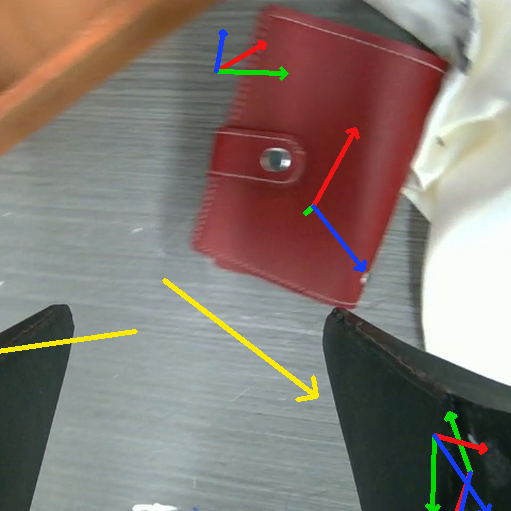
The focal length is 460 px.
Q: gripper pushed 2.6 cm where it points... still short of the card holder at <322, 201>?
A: yes
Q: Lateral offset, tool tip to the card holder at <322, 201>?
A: From here, 5 cm right.
